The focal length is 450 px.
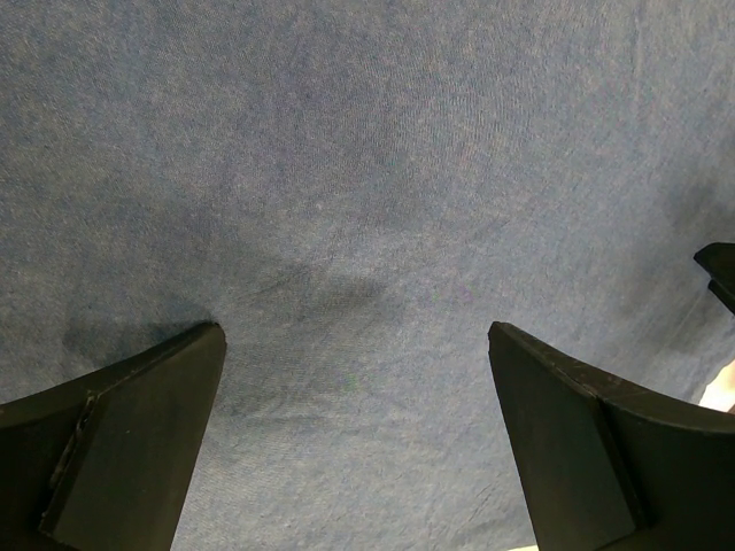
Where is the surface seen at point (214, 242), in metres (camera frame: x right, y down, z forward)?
(-0.046, -0.011, 0.131)

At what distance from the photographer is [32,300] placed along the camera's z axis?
11.4cm

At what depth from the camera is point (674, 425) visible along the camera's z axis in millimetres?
63

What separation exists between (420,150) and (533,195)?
6.5cm

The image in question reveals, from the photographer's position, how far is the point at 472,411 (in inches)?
9.12

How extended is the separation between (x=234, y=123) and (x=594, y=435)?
112mm

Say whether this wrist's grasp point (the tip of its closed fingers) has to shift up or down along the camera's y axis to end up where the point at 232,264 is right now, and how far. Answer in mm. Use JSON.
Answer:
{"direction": "up", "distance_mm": 22}

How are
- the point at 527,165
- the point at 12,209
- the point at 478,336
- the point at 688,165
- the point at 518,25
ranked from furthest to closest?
the point at 688,165
the point at 478,336
the point at 527,165
the point at 518,25
the point at 12,209

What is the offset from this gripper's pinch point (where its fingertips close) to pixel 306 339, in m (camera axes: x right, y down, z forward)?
(-0.017, 0.004, 0.013)

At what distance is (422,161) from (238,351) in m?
0.09

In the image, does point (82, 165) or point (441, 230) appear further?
point (441, 230)

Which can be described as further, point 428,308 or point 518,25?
point 428,308

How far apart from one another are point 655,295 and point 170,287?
0.28m

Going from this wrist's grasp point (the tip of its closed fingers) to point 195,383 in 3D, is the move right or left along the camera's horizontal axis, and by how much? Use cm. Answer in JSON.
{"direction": "left", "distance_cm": 4.4}

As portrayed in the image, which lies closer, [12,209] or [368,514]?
[12,209]

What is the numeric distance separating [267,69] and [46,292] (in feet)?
0.27

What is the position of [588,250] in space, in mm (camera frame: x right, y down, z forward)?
(110, -16, 226)

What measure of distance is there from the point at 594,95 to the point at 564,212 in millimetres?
50

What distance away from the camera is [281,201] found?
13.6cm

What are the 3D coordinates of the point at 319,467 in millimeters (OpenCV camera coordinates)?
(-22, 80, 194)

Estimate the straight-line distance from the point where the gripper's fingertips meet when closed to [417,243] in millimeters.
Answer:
45

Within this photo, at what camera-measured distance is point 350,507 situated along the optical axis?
215 millimetres

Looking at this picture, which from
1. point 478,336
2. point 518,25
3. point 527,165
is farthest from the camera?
point 478,336

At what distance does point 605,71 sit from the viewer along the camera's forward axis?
0.18 metres

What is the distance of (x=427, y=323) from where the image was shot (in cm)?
19.1

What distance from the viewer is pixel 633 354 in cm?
29.4

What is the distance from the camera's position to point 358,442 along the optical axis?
20.0 cm
